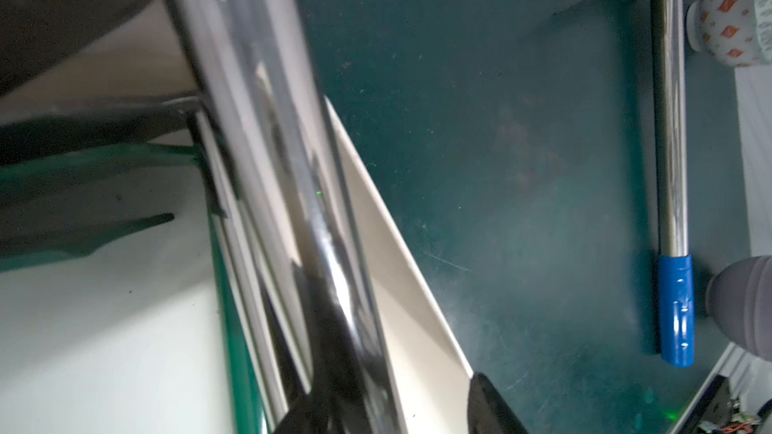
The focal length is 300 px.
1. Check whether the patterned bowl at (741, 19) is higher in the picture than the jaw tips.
yes
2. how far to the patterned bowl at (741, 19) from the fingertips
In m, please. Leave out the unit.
0.409
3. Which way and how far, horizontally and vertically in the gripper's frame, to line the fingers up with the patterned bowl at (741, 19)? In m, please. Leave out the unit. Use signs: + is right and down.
0.303, -0.121
